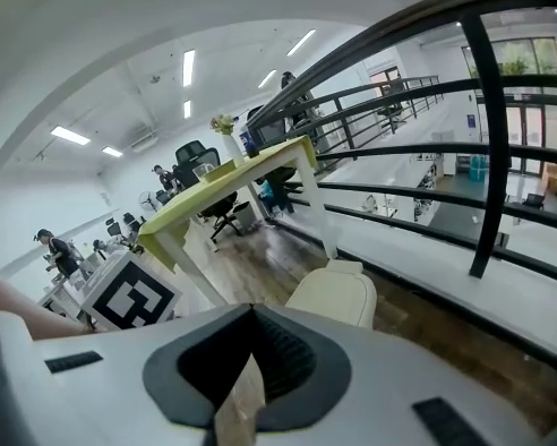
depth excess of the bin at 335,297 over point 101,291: 1 foot
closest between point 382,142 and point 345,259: Point 345,259
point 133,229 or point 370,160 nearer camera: Point 370,160
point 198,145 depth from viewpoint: 5 feet
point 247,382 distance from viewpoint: 2 feet
